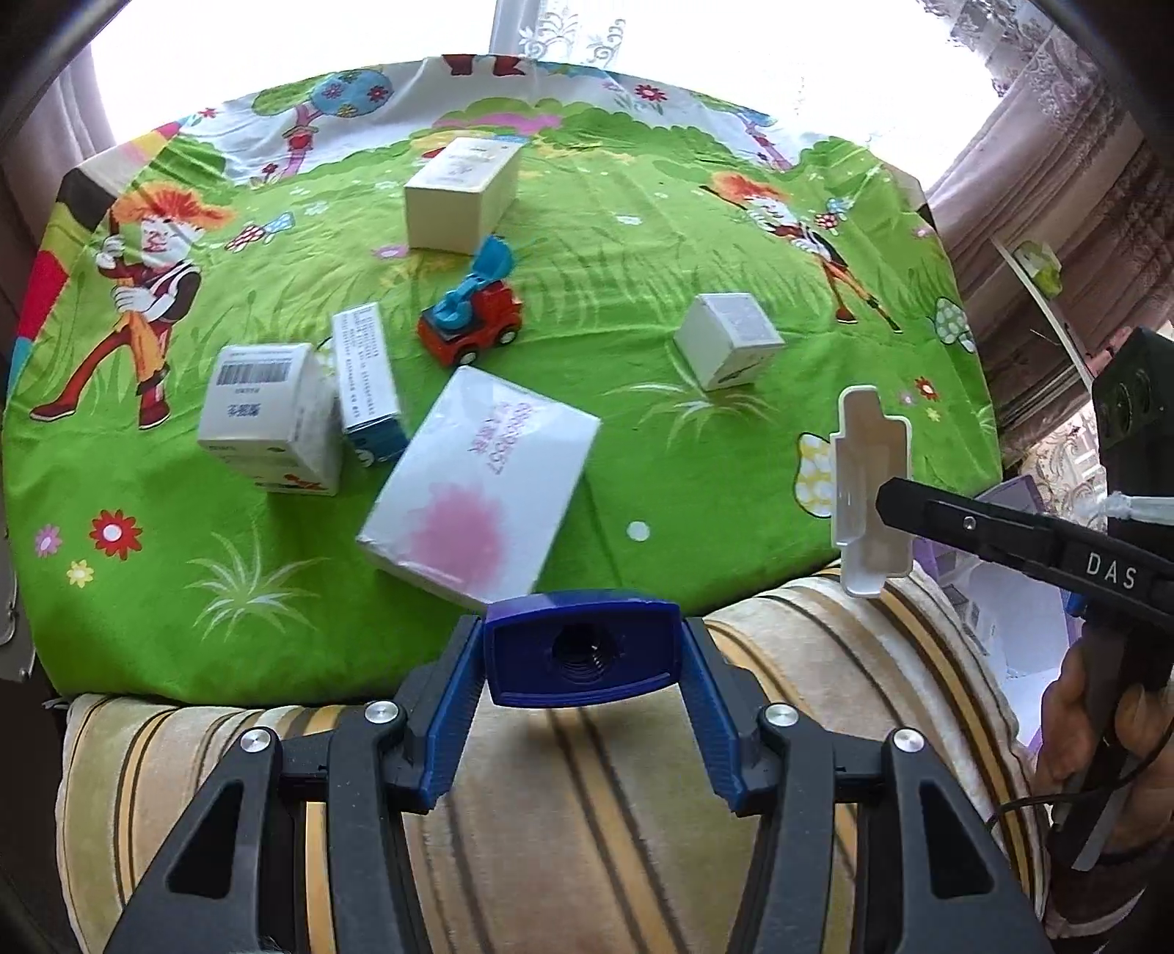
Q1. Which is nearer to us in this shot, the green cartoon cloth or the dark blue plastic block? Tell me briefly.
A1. The dark blue plastic block, I think.

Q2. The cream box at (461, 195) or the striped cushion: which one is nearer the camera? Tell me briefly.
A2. Pretty sure it's the striped cushion.

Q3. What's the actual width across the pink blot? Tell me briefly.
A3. I'd say 33 mm.

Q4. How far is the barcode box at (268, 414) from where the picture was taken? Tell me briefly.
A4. The camera is 122 mm from the barcode box at (268, 414).

